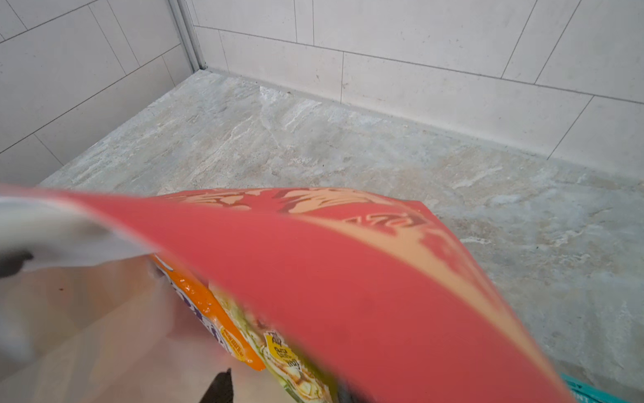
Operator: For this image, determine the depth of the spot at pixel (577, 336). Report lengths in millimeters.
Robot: 279 millimeters.
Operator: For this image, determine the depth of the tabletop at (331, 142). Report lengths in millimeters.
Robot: 476 millimeters.
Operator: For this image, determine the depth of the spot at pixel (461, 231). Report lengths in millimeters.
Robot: 358 millimeters.
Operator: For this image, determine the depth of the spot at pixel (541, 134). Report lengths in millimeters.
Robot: 439 millimeters.
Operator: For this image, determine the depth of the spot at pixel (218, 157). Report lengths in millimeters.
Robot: 469 millimeters.
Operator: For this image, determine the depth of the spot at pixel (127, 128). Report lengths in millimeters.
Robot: 546 millimeters.
